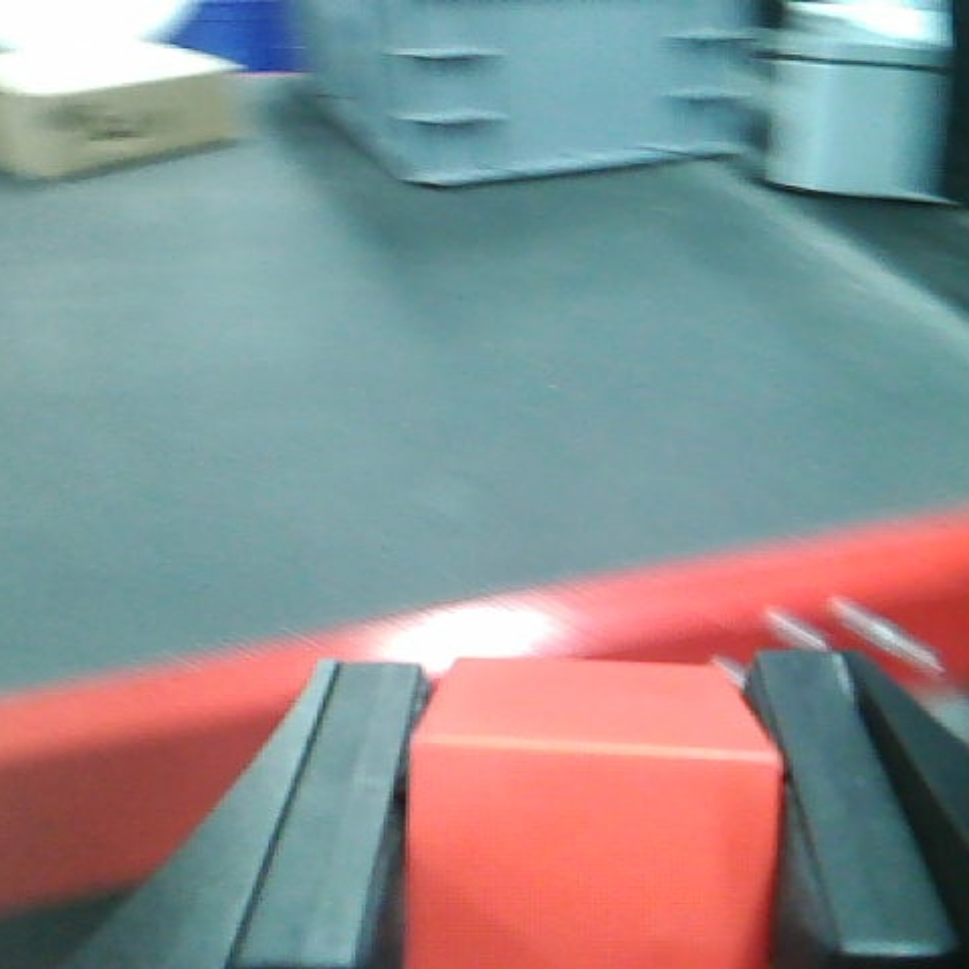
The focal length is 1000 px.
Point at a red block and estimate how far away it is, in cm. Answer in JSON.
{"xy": [596, 802], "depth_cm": 9.2}
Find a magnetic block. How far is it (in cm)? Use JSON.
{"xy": [860, 903], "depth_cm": 7.6}
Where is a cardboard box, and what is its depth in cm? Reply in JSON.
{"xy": [35, 112], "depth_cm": 104.1}
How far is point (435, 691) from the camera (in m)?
0.104
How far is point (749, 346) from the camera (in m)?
0.772
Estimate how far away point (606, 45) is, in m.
1.102
